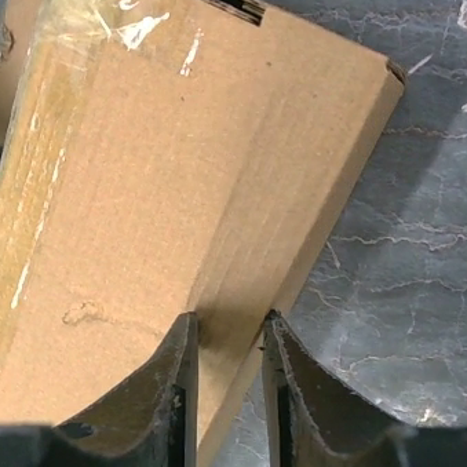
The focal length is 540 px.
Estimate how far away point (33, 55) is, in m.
0.143
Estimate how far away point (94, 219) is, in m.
0.149
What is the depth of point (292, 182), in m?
0.135
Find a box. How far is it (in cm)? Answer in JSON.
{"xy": [194, 130], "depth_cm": 13.6}
